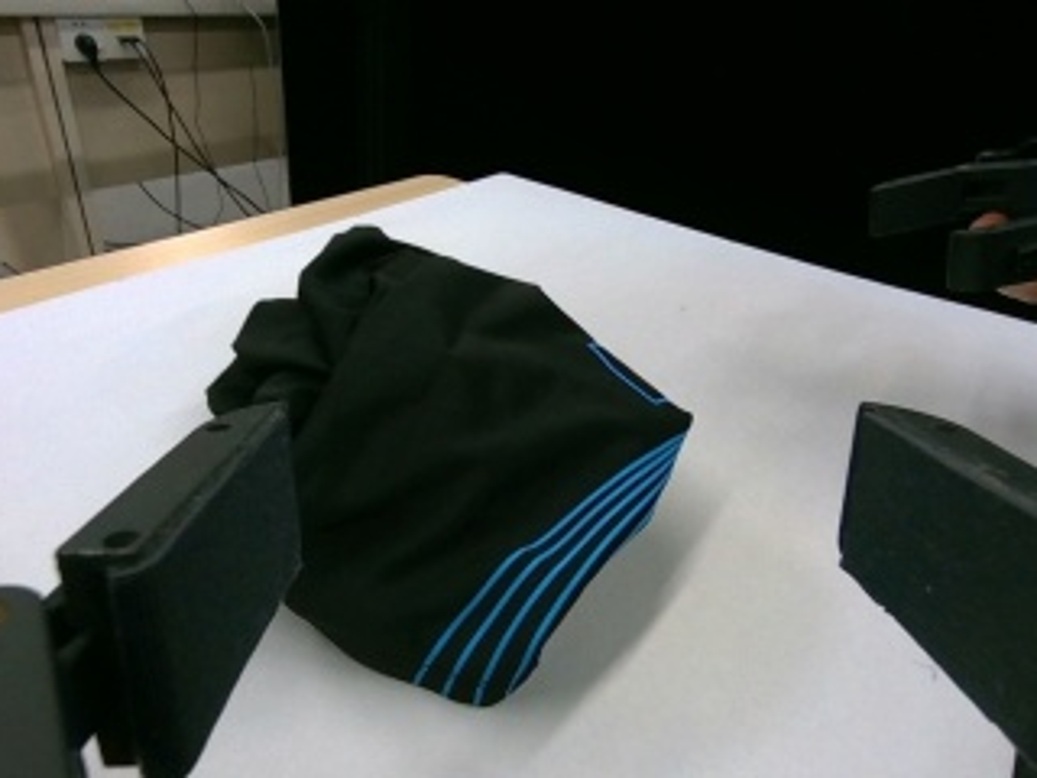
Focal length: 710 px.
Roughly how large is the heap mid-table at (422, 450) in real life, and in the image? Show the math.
Physical span ≈ 15.4 cm
Edge pixels: (299, 613), (543, 293)
Span in pixels = √((543 − 299)² + (613 − 293)²) = 402 px
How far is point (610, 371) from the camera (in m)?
0.280
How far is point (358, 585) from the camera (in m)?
0.219
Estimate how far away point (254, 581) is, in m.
0.080
